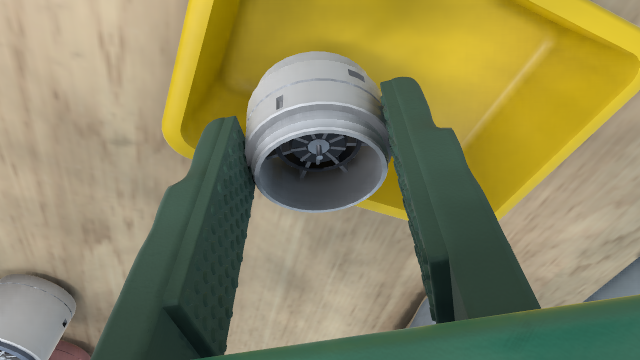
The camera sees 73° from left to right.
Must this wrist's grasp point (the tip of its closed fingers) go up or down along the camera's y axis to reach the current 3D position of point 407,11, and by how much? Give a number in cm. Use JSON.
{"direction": "up", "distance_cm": 5.0}

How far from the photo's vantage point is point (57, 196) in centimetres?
26.2

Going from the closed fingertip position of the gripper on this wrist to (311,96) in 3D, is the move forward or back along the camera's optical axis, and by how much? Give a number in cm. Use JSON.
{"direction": "back", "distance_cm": 2.8}

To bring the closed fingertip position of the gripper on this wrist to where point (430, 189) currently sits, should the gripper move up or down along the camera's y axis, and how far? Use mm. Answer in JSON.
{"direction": "down", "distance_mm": 25}

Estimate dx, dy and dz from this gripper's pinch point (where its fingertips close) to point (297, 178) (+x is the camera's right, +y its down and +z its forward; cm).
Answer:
(-0.6, 2.2, 0.5)

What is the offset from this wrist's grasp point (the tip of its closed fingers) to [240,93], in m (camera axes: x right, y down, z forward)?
(-0.037, -0.019, 0.063)

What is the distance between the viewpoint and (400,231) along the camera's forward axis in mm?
295

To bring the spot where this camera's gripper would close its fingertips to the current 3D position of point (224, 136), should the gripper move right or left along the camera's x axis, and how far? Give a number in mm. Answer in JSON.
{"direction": "left", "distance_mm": 26}

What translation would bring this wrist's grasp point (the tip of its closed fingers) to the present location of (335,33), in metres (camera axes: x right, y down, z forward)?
(0.009, -0.043, 0.047)

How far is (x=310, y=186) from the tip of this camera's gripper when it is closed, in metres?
0.03

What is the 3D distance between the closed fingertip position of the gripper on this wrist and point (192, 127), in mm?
65

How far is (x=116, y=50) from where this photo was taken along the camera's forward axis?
198mm

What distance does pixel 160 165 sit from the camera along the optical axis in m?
0.25

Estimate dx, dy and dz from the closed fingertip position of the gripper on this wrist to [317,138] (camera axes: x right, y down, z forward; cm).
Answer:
(0.1, 1.0, -1.1)

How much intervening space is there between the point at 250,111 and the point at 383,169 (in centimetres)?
4.4

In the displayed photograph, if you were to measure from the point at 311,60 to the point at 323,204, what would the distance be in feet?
0.16

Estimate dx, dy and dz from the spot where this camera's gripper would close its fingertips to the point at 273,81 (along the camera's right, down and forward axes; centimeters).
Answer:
(-1.2, -0.6, -1.8)

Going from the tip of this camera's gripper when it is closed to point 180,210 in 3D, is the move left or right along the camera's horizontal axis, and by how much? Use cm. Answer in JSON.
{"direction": "left", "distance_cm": 3.0}

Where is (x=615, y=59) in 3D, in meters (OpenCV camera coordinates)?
(0.116, -0.047, 0.169)

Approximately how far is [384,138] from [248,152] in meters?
0.04
